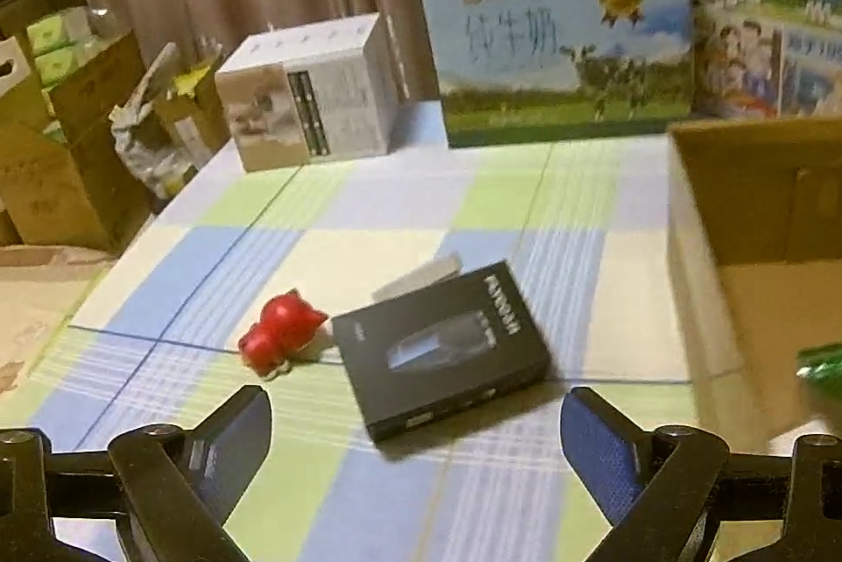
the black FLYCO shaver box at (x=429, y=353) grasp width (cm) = 8.2
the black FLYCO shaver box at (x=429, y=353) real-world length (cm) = 12.1
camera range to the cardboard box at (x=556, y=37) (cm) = 62.9
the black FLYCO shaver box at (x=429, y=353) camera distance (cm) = 40.7
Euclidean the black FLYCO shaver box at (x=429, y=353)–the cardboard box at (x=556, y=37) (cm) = 37.9
